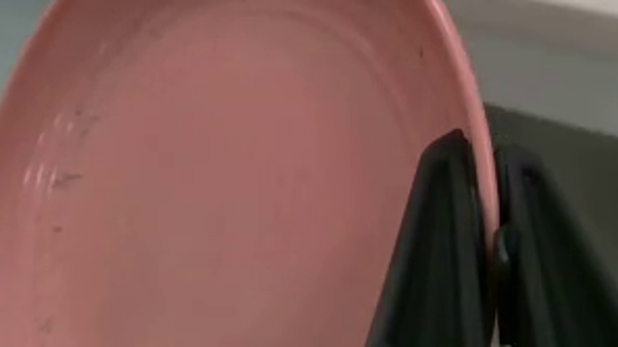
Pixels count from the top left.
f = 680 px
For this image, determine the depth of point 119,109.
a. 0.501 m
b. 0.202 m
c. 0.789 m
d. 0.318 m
b
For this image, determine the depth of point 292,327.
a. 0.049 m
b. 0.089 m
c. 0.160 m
c
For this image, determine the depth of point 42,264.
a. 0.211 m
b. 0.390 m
a
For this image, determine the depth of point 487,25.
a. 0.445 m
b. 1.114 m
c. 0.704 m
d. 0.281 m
d
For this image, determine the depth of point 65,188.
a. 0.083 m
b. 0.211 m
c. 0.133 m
b
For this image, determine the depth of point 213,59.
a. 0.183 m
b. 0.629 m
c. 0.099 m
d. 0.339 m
a
